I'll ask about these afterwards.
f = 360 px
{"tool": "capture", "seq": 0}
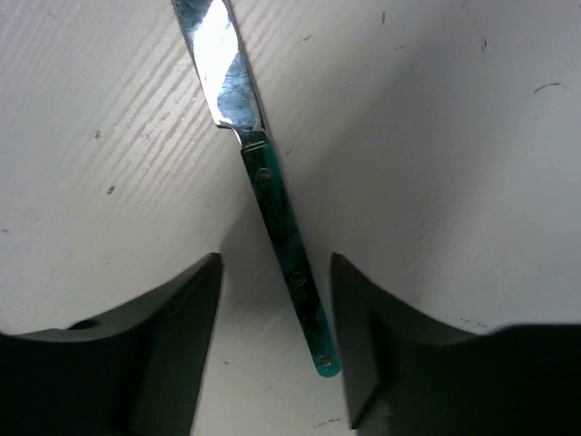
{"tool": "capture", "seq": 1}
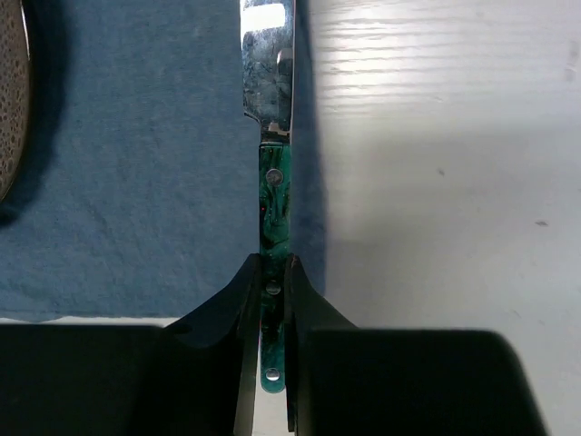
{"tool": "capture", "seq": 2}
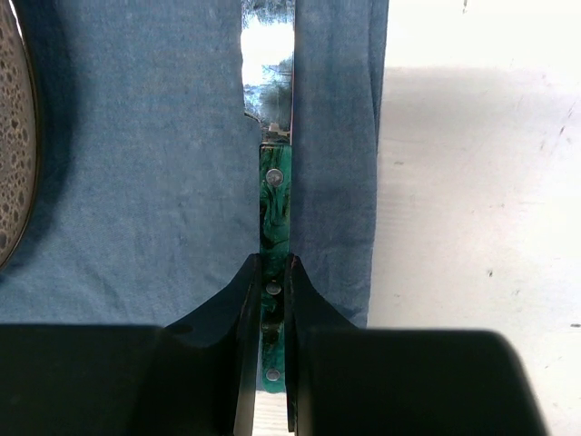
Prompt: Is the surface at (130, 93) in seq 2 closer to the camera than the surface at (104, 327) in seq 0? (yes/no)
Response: no

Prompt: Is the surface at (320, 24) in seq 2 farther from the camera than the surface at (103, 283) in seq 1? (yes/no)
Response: no

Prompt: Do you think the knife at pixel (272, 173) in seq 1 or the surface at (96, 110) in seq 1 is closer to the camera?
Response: knife at pixel (272, 173) in seq 1

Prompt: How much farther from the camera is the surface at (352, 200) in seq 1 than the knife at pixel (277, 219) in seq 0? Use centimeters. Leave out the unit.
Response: 3.4

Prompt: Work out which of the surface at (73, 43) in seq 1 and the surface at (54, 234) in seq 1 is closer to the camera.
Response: surface at (73, 43) in seq 1

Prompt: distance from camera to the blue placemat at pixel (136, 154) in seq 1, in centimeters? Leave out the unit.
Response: 18.5

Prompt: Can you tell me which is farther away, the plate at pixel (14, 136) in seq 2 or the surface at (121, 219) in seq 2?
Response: surface at (121, 219) in seq 2

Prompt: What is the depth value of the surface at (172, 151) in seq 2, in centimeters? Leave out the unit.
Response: 14.7

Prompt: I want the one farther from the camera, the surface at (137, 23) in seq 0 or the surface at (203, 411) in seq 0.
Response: surface at (203, 411) in seq 0

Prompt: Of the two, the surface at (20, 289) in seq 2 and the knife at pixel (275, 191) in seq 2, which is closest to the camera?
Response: knife at pixel (275, 191) in seq 2

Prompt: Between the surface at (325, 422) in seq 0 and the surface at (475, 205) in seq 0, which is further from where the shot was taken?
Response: surface at (325, 422) in seq 0

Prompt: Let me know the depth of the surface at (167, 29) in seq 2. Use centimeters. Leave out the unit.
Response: 12.9

